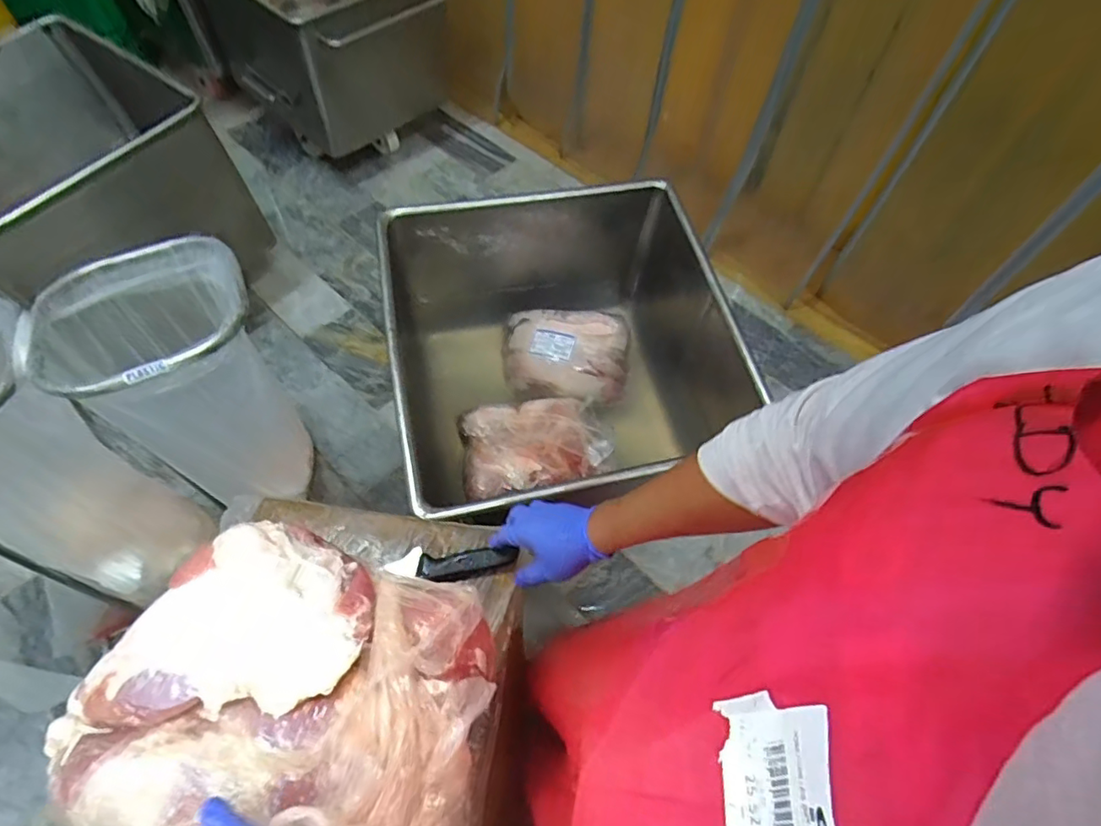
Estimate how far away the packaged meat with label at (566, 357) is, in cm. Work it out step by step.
Edges: (502, 355), (628, 355)
True size ≈ 31.6 cm
Apparent size = 628 − 502 = 126 px
Focal length ≈ 560 px
Depth = focal length × true size ÷ apparent size = 560 × 31.6 ÷ 126 = 140.4 cm
